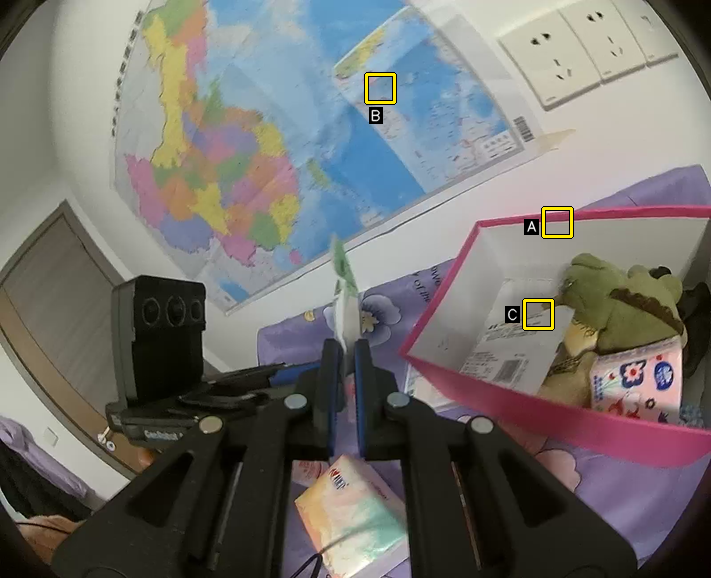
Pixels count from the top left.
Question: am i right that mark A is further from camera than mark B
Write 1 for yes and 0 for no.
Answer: 0

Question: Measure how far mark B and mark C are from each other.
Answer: It comes to 10.7 inches.

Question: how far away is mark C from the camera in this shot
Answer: Approximately 7.3 inches.

